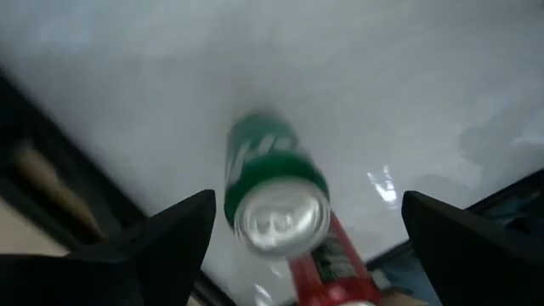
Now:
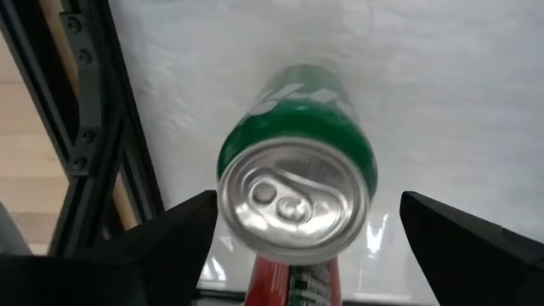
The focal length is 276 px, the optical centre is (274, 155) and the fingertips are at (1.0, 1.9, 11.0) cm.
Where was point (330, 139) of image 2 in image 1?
[283, 171]
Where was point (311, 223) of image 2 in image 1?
[298, 223]
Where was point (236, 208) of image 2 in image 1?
[253, 243]
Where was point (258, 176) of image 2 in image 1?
[254, 215]
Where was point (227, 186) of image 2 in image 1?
[241, 232]
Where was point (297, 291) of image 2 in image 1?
[326, 268]
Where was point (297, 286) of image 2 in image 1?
[324, 264]
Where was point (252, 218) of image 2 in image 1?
[265, 242]
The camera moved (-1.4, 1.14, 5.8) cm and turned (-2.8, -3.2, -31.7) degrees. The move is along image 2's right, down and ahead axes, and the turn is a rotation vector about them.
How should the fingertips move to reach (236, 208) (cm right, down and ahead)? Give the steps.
Match in image 1: (253, 243)
Lens distortion: small
With the camera's turn undone = (253, 243) rotated by (2.8, 3.2, 31.7) degrees = (229, 209)
Parallax in x = 229 − 236 = -7 px, too small to triangulate
Depth by eye ≈ 10.2 cm
Right of the camera = (x − centre x) × depth ÷ focal length = (236 − 274) × 10.2 ÷ 276 = -1.4 cm
Down from the camera = (y − centre y) × depth ÷ focal length = (208 − 155) × 10.2 ÷ 276 = 2.0 cm
Offset = (right, down, depth) − fingertips = (-1.4, 2.0, 10.2) − (1.0, 1.9, 11.0) = (-2.4, 0.1, -0.8) cm
Would the fingertips close on that exact spot? maybe
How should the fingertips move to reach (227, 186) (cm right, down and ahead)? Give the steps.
Match in image 1: (241, 232)
Lens distortion: small
With the camera's turn undone = (241, 232) rotated by (2.8, 3.2, 31.7) degrees = (225, 194)
Parallax in y = 194 − 186 = 8 px, too small to triangulate
Depth by eye ≈ 10.0 cm
Right of the camera = (x − centre x) × depth ÷ focal length = (227 − 274) × 10.0 ÷ 276 = -1.7 cm
Down from the camera = (y − centre y) × depth ÷ focal length = (186 − 155) × 10.0 ÷ 276 = 1.1 cm
Offset = (right, down, depth) − fingertips = (-1.7, 1.1, 10.0) − (1.0, 1.9, 11.0) = (-2.7, -0.8, -1.0) cm
Would the fingertips close on that exact spot? maybe
